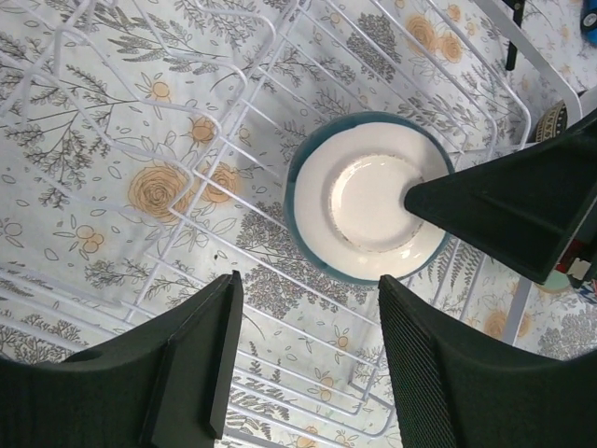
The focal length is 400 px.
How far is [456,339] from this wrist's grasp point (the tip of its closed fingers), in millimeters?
73

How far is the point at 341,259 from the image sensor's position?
0.229 metres

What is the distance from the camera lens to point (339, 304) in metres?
0.333

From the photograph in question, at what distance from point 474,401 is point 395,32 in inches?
14.97

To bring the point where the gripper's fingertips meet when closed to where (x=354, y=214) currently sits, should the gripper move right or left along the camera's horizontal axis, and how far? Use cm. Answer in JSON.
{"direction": "right", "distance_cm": 2.7}

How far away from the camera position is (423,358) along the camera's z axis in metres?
0.085

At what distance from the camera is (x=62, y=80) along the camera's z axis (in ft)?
0.829

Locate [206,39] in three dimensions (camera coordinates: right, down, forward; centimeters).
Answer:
(-6.6, -13.3, 29.2)

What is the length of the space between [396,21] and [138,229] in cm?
28.8

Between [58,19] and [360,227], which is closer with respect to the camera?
[360,227]

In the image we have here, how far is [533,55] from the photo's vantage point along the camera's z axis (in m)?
0.281

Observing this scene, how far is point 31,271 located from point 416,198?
0.747ft

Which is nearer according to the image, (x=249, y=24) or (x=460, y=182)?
(x=460, y=182)

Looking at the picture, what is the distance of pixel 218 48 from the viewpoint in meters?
0.296

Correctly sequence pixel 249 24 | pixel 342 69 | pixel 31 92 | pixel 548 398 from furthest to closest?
pixel 342 69 → pixel 249 24 → pixel 31 92 → pixel 548 398

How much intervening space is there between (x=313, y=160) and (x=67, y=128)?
15.6 centimetres

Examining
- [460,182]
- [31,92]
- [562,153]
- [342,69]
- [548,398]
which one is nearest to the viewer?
[548,398]

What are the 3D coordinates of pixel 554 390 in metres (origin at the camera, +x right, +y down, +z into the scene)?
(0.028, 0.019, 0.043)

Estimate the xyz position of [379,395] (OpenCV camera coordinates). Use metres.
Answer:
(0.072, 0.152, 0.351)

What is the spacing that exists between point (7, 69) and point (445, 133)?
353mm

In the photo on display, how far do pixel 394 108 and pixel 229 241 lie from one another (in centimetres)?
19.6

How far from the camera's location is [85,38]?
0.256 meters

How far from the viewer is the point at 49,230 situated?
0.811 ft

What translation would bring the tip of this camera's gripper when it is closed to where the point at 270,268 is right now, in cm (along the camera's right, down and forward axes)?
(-2.5, 1.4, 16.0)

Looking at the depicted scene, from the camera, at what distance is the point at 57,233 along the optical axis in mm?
249

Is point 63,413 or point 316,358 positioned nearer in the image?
point 63,413

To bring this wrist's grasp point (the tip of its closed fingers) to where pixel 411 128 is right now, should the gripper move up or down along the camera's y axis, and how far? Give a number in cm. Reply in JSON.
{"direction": "up", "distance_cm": 7.4}
